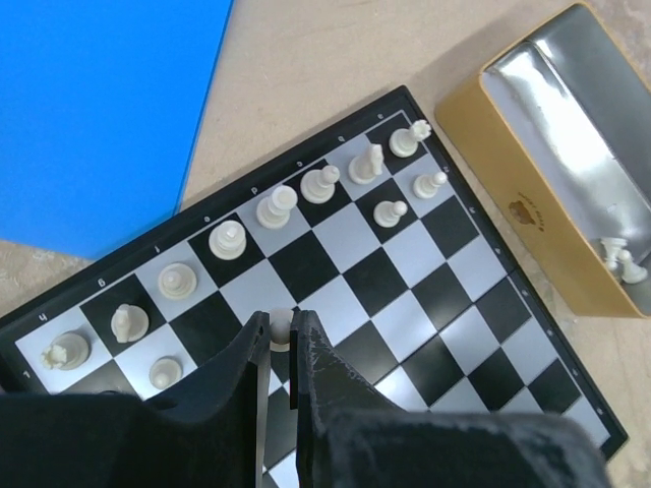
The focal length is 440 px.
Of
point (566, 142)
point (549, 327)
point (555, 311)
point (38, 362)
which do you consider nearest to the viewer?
point (38, 362)

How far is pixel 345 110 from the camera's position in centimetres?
29.1

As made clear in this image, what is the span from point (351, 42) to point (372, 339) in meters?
0.199

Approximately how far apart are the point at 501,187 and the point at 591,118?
116mm

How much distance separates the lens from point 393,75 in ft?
1.001

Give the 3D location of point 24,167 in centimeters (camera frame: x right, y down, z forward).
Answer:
(-16.2, -4.1, 22.9)

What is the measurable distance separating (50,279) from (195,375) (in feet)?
0.608

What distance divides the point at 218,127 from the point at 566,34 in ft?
0.838

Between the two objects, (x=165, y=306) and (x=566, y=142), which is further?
(x=566, y=142)

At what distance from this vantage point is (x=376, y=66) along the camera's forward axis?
303mm

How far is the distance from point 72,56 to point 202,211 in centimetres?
11.4

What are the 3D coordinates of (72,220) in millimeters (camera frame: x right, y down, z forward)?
(-138, -13, 233)

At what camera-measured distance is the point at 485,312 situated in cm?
28.1

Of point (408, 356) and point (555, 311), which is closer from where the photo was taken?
point (408, 356)

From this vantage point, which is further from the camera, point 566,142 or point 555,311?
point 566,142

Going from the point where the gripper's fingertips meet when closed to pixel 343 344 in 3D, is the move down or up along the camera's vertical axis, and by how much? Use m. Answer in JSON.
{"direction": "down", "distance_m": 0.031}

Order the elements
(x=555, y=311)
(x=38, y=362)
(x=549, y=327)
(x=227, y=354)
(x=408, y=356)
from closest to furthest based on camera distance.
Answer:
(x=227, y=354) < (x=38, y=362) < (x=408, y=356) < (x=549, y=327) < (x=555, y=311)

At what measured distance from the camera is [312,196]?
0.251 meters

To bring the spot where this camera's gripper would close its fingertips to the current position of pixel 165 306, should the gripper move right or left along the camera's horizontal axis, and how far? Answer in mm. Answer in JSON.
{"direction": "left", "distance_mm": 72}

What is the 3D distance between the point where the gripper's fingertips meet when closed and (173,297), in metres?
0.101

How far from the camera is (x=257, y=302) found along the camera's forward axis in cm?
24.1

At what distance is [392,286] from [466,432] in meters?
0.235

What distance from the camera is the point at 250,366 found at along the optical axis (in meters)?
0.093

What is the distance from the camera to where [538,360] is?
0.941ft

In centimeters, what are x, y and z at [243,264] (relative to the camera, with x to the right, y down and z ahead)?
(-4.6, 1.2, 24.1)

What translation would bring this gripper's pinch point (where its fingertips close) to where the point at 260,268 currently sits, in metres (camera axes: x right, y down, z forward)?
(-0.024, -0.012, 0.096)

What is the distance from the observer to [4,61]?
0.230 m
